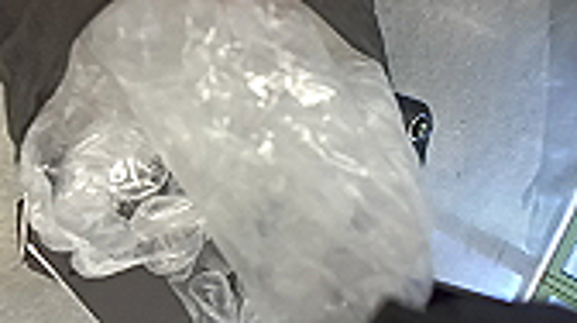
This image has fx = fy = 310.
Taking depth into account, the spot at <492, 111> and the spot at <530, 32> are 32.8 centimeters apart.
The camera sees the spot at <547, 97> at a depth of 145.4 centimeters.
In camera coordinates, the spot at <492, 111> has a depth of 128.4 centimeters.
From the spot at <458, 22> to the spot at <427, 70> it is 18.5 centimeters.
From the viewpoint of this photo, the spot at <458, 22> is 101.9 centimeters away.
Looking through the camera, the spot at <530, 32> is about 122.5 centimeters away.
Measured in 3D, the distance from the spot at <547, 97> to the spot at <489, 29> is 63.2 centimeters.
